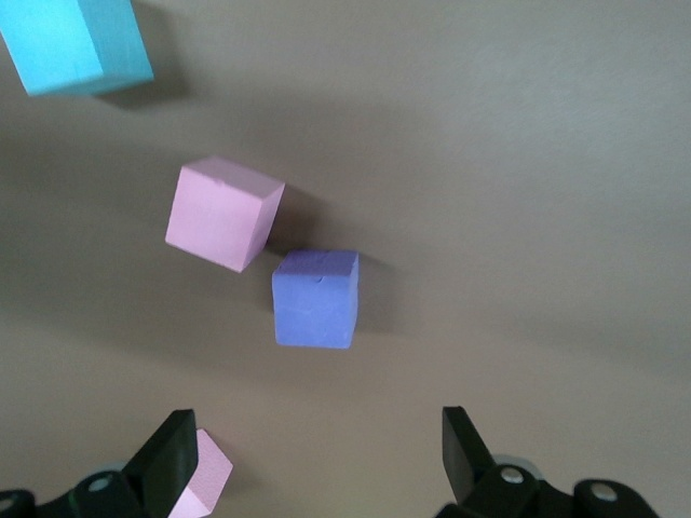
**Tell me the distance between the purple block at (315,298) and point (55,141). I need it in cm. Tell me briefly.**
The actual distance between the purple block at (315,298) and point (55,141) is close to 26.5 centimetres.

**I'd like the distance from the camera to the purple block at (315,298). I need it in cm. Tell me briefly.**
Along the camera's viewing axis, the purple block at (315,298) is 30.5 centimetres out.

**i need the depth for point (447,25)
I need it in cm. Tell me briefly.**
Seen from the camera, point (447,25) lies at a depth of 28.3 centimetres.

